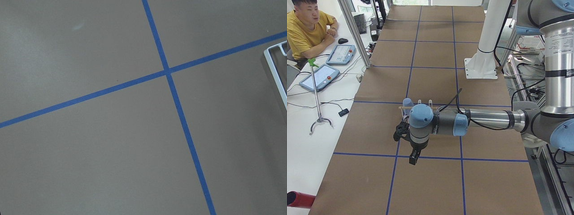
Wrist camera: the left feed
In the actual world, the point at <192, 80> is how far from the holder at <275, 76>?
around 150 millimeters
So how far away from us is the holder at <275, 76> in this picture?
around 382 millimeters
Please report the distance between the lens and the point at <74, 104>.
around 419 millimeters
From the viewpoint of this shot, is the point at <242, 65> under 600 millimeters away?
yes
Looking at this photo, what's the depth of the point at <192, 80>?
around 398 millimeters
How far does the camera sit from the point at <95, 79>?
around 417 millimeters
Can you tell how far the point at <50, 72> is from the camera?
around 427 millimeters
